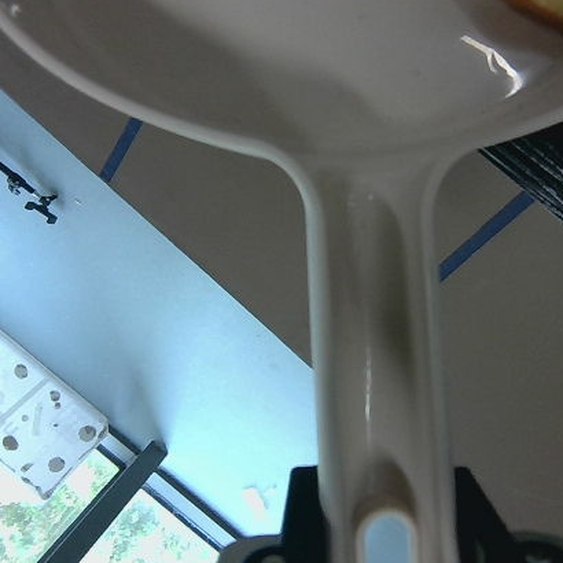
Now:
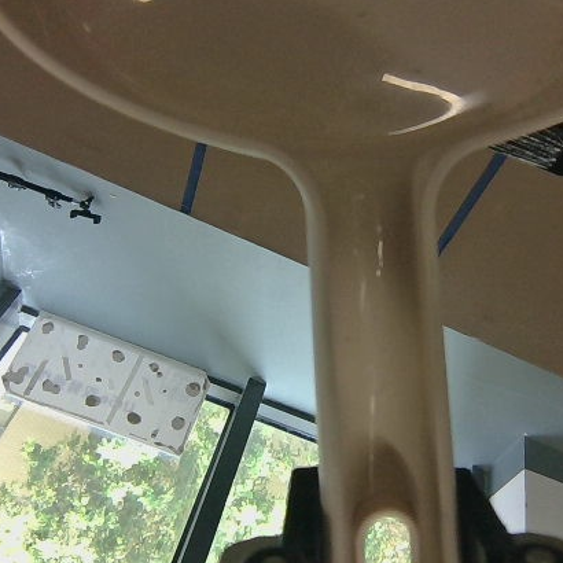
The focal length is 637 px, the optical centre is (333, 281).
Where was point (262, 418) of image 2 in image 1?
[150, 488]
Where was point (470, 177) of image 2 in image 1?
[456, 237]
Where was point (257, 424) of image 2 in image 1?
[141, 494]
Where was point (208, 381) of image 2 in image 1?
[106, 429]
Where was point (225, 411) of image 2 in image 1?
[114, 468]
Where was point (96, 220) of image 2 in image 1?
[51, 220]
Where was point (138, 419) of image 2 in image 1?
[14, 446]
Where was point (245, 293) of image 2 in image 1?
[178, 346]
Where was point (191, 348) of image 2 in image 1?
[102, 388]
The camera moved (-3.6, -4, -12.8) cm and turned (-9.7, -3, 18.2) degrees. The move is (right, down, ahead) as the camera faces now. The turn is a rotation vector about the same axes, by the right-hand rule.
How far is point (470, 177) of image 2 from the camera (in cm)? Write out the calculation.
In image 1: (456, 237)
Lens distortion: small
Without the rotation = (456, 237) rotated by (9.7, 3, -18.2) degrees = (457, 83)
Disparity in y = 83 - 177 = -94 px
Pixels from centre = 83 - 281 = -198 px
Depth = (focal length · move down - pixels from centre · move ahead) / disparity = (637 · (-4) - (-198) · (-12.8)) / (-94) = (-2548 - 2534.4) / (-94) = -5082.4 / (-94) = 54.1 cm
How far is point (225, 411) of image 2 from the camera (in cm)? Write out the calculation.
In image 1: (114, 468)
Lens distortion: small
Without the rotation = (114, 468) rotated by (9.7, 3, -18.2) degrees = (207, 405)
Disparity in x = 207 - 225 = -18 px
Pixels from centre = 207 - 333 = -126 px
Depth = (focal length · move right - pixels from centre · move ahead) / disparity = (637 · (-3.6) - (-126) · (-12.8)) / (-18) = (-2293.2 - 1612.8) / (-18) = -3906 / (-18) = 217.0 cm
